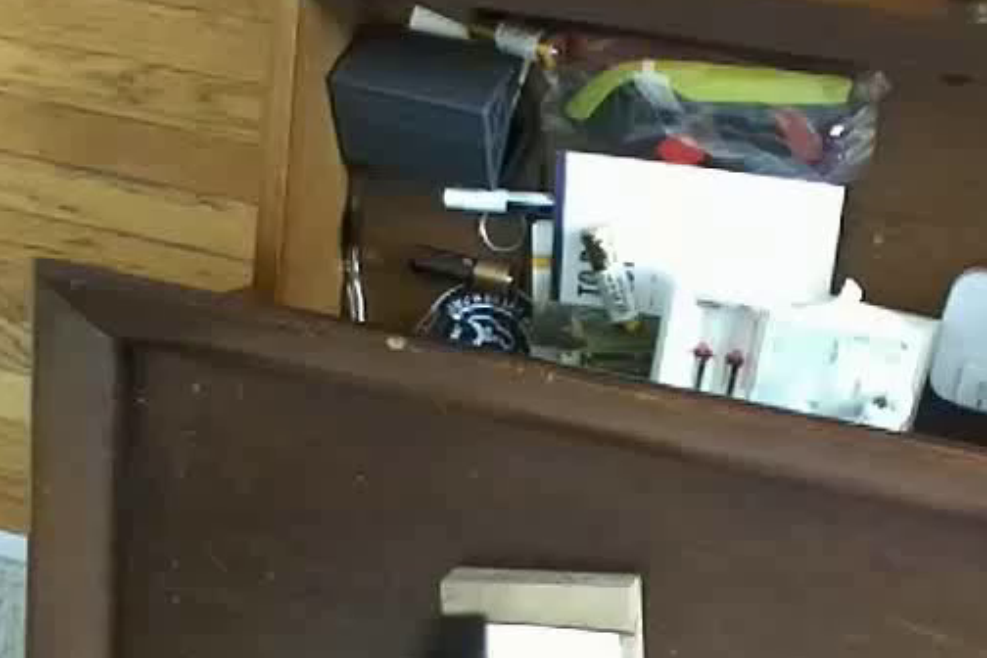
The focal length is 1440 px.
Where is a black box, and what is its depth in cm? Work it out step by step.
Pixel: (418, 89)
Edges: (329, 93), (517, 123)
Span in pixels = sqrt((517 - 329)^2 + (123 - 93)^2) = 190 px
True span ≈ 8.4 cm
Distance = focal length * true span / span in pixels = 1440 * 8.4 / 190 = 63.7 cm
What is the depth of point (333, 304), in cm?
68.7
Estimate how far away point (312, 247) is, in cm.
65.1
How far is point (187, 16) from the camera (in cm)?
126.2
